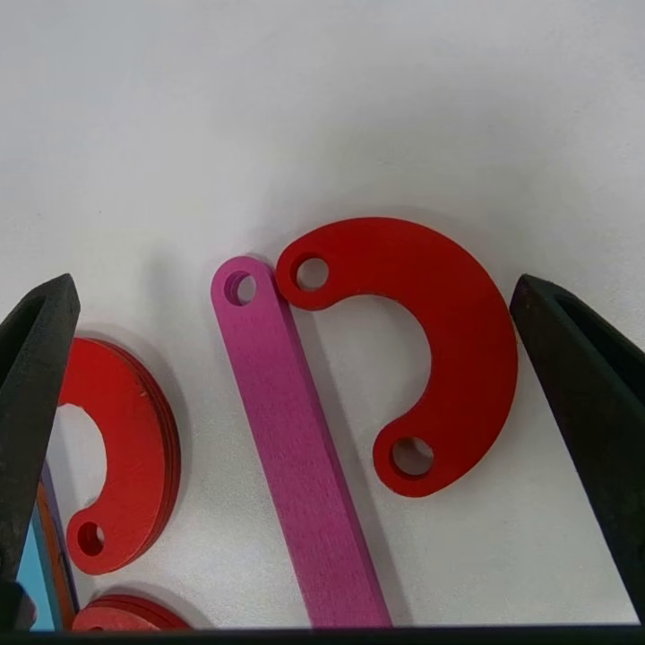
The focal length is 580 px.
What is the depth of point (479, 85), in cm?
13.8
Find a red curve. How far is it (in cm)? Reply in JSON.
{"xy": [474, 347], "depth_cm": 13.0}
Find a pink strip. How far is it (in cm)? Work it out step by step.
Position in the image: (296, 448)
Endpoints: (260, 458), (331, 435)
Apparent size = √((331 - 260)² + (458 - 435)²) = 75 px
Real size ≈ 1.9 cm
Distance from the camera = focal length × real size / apparent size = 580 × 1.9 / 75 = 14.7 cm
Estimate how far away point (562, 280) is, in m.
0.13
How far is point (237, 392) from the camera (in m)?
0.16
